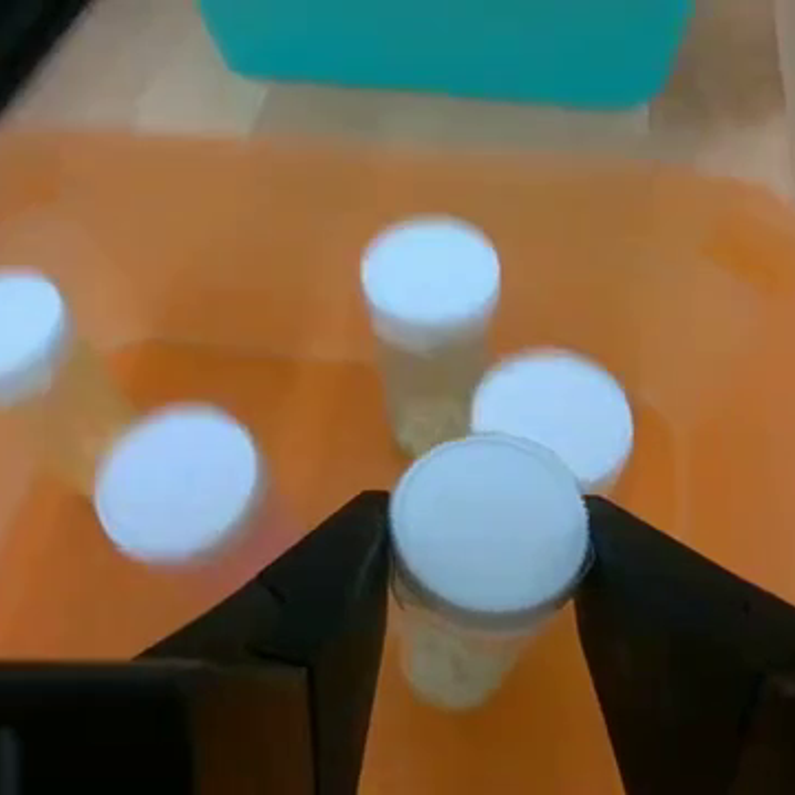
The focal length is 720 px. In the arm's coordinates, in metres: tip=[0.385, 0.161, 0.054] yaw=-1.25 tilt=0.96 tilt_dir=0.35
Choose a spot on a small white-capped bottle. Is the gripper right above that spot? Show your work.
Small white-capped bottle: at (429, 274)
Going straight down, the gripper lands at: (485, 529)
Offset right in the picture ≈ -0.008 m
Offset up in the picture ≈ 0.050 m
Picture right, in the arm's axes = (cos(yaw), sin(yaw)) = (cos(-1.25), sin(-1.25)) = (0.315, -0.949)
Picture up, in the arm's axes = (-sin(yaw), cos(yaw)) = (0.949, 0.315)
Move = offset right · picture right + offset up · picture up = -0.008 · (0.315, -0.949) + 0.050 · (0.949, 0.315) = (0.045, 0.023) m
Target = tip + move = (0.385, 0.161) + (0.045, 0.023) = (0.430, 0.184) m
Length of the move = √(0.045² + 0.023²) = 0.051 m
Lined up (within 0.02 m)? 0.051 ≥ 0.02, so no
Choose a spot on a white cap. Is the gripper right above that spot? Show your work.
White cap: at (548, 398)
Going straight down, the gripper lands at: (485, 529)
Offset right in the picture ≈ 0.011 m
Offset up in the picture ≈ 0.022 m
Picture right, in the arm's axes = (cos(yaw), sin(yaw)) = (cos(-1.25), sin(-1.25)) = (0.315, -0.949)
Picture up, in the arm's axes = (-sin(yaw), cos(yaw)) = (0.949, 0.315)
Move = offset right · picture right + offset up · picture up = 0.011 · (0.315, -0.949) + 0.022 · (0.949, 0.315) = (0.024, -0.004) m
Target = tip + move = (0.385, 0.161) + (0.024, -0.004) = (0.409, 0.157) m
Length of the move = √(0.024² + (-0.004)²) = 0.024 m
Lined up (within 0.02 m)? 0.024 ≥ 0.02, so no
